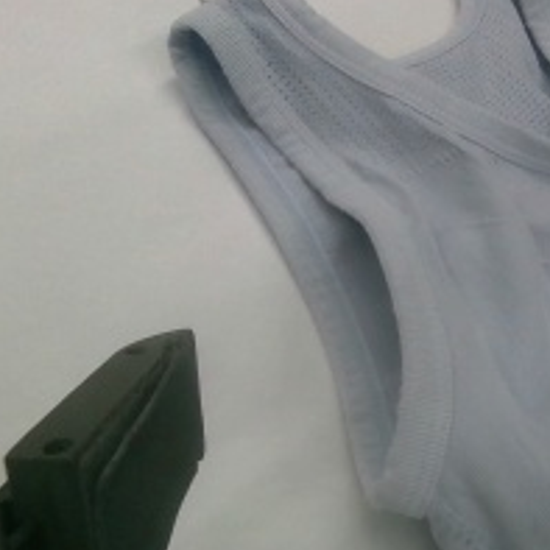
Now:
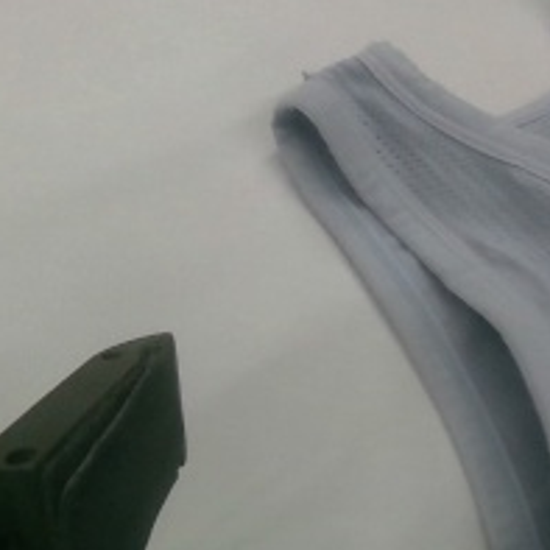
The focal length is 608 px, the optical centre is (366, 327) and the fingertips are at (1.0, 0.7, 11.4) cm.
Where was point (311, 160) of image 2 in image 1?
[204, 81]
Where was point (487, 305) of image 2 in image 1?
[360, 214]
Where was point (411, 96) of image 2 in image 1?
[299, 27]
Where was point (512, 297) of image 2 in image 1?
[381, 207]
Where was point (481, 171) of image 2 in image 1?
[361, 99]
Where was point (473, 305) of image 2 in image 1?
[348, 214]
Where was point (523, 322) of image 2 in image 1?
[389, 227]
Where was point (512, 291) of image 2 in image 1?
[381, 203]
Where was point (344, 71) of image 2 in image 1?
out of view
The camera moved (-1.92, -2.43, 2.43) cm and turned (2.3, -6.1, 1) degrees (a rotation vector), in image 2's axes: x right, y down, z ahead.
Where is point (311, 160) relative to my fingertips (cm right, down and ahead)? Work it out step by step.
Same point in image 1: (204, 81)
Lens distortion: small
With the camera's turn undone = (204, 81) rotated by (-2.3, 6.1, -1) degrees = (270, 116)
Parallax in y = 116 − 160 = -44 px
Pixels from centre = 116 − 327 = -211 px
Depth = (focal length × move down − pixels from centre × move ahead) / parallax = (608 × (-2.43) − (-211) × 2.43) / (-44) = (-1477.44 − (-512.73)) / (-44) = -964.71 / (-44) = 21.9 cm
Right of the camera = (x − centre x) × depth / focal length = (311 − 366) × 21.9 / 608 = -2.0 cm
Down from the camera = (y − centre y) × depth / focal length = (160 − 327) × 21.9 / 608 = -6.0 cm
Offset = (right, down, depth) − fingertips = (-2.0, -6.0, 21.9) − (1.0, 0.7, 11.4) = (-3.0, -6.7, 10.5) cm
Would closing now pinch that exact spot? no
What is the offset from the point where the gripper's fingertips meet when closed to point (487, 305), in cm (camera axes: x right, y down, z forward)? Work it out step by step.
Same point in image 1: (360, 214)
Lens distortion: small
With the camera's turn undone = (360, 214) rotated by (-2.3, 6.1, -1) degrees = (423, 238)
Parallax in y = 238 − 305 = -67 px
Pixels from centre = 238 − 327 = -89 px
Depth = (focal length × move down − pixels from centre × move ahead) / parallax = (608 × (-2.43) − (-89) × 2.43) / (-67) = (-1477.44 − (-216.27)) / (-67) = -1261.17 / (-67) = 18.8 cm
Right of the camera = (x − centre x) × depth / focal length = (487 − 366) × 18.8 / 608 = 3.7 cm
Down from the camera = (y − centre y) × depth / focal length = (305 − 327) × 18.8 / 608 = -0.7 cm
Offset = (right, down, depth) − fingertips = (3.7, -0.7, 18.8) − (1.0, 0.7, 11.4) = (2.7, -1.4, 7.4) cm
Would closing now pinch that exact spot? no
